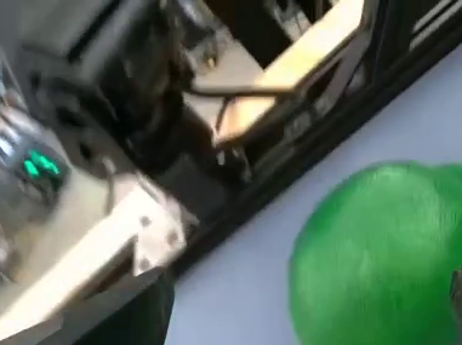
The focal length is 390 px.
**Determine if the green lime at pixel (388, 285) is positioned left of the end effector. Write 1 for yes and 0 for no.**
0

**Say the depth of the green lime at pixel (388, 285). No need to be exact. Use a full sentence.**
Looking through the camera, the green lime at pixel (388, 285) is about 119 mm away.

